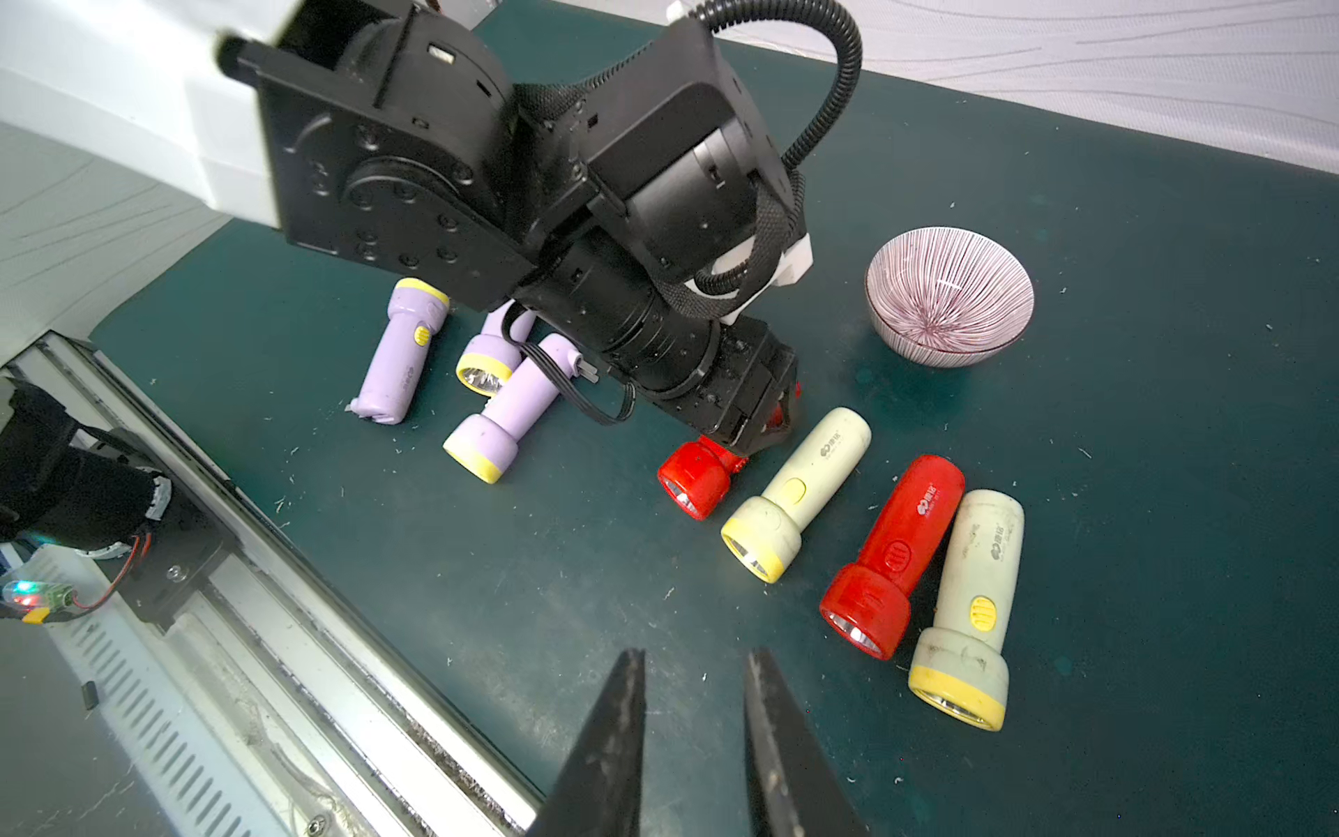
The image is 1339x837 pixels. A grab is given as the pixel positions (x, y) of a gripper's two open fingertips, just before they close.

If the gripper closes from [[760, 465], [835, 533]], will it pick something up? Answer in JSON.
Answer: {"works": true}

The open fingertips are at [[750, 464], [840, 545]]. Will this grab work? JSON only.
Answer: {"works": true}

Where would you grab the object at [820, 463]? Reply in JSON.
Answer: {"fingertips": [[767, 467], [832, 525]]}

